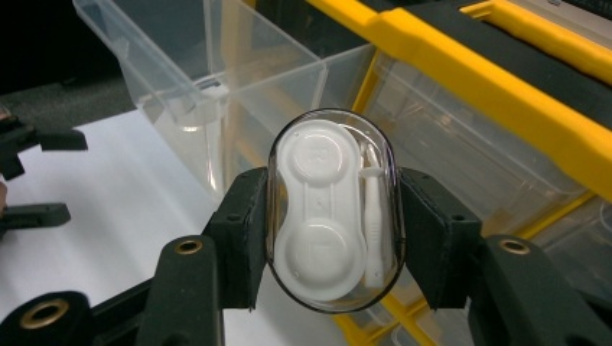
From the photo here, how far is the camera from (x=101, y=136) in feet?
1.496

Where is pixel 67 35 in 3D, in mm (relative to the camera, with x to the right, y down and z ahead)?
(-1080, -624, 1411)

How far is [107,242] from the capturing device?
0.361m

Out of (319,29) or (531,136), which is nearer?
(531,136)

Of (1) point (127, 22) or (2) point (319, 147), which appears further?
(1) point (127, 22)

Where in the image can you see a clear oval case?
(332, 209)

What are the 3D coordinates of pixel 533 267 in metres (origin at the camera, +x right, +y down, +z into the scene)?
(0.043, 0.018, 0.059)

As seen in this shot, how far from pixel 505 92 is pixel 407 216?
0.086 meters

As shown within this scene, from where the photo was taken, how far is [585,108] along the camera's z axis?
13.4 centimetres

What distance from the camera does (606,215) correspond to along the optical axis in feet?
0.447

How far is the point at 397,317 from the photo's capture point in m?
0.258

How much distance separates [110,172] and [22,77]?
1.490 m

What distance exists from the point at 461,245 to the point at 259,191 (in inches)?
2.00

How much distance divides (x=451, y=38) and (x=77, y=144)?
0.356 meters

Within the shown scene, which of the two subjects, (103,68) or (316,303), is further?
(103,68)

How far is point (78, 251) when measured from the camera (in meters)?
0.347

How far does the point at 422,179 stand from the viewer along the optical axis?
3.58 inches

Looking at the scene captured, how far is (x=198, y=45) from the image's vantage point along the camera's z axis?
0.792 ft
